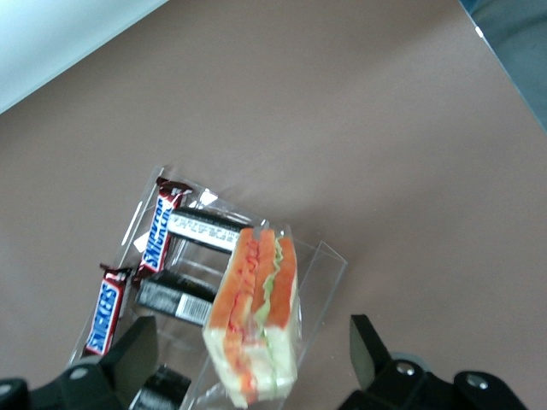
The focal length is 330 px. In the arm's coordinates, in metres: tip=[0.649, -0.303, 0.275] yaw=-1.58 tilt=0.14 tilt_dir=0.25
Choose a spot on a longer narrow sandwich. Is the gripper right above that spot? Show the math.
Longer narrow sandwich: at (251, 326)
Going straight down, the gripper lands at: (266, 286)
Offset right in the image: about -0.007 m
Offset up in the image: about -0.017 m
Image right, in the arm's axes = (cos(yaw), sin(yaw)) = (cos(-1.58), sin(-1.58)) = (-0.009, -1.000)
Image up, in the arm's axes = (-sin(yaw), cos(yaw)) = (1.000, -0.009)
Move = offset right * image right + offset up * image up = -0.007 * (-0.009, -1.000) + (-0.017) * (1.000, -0.009) = (-0.017, 0.007) m
New position = tip + move = (0.649, -0.303) + (-0.017, 0.007) = (0.632, -0.296) m
Distance to move = sqrt((-0.017)^2 + 0.007^2) = 0.018 m
Lined up (within 0.02 m)? 0.018 < 0.02, so yes
